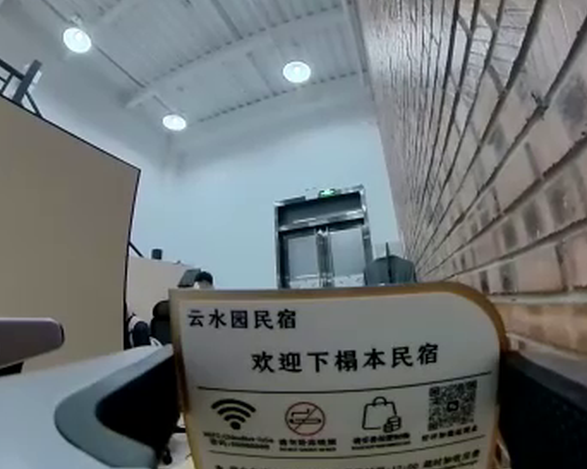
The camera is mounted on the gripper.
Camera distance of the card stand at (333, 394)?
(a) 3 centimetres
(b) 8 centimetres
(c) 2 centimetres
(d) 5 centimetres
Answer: (b) 8 centimetres
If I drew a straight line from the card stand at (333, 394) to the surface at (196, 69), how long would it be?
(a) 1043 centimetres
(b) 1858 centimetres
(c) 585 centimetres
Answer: (c) 585 centimetres
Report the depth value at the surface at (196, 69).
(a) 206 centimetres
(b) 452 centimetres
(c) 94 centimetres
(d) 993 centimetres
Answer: (b) 452 centimetres
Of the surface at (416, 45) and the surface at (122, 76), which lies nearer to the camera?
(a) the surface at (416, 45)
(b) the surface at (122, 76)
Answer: (a) the surface at (416, 45)
